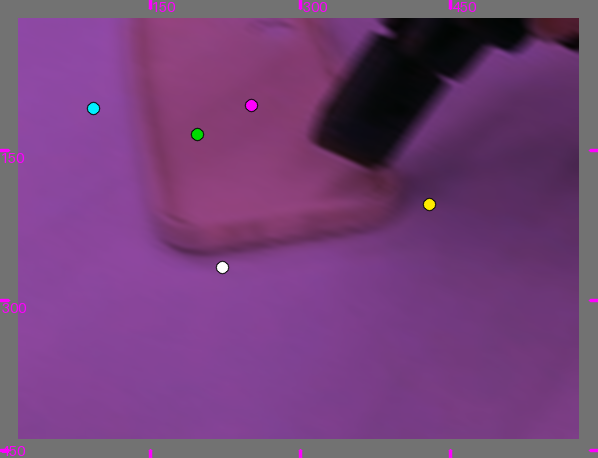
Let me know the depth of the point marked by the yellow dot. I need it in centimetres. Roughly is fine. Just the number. 28
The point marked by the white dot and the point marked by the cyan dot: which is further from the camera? point marked by the cyan dot
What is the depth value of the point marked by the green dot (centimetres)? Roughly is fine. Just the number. 30
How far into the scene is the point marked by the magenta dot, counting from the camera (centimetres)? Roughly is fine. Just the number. 32
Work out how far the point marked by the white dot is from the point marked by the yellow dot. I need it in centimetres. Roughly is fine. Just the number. 8
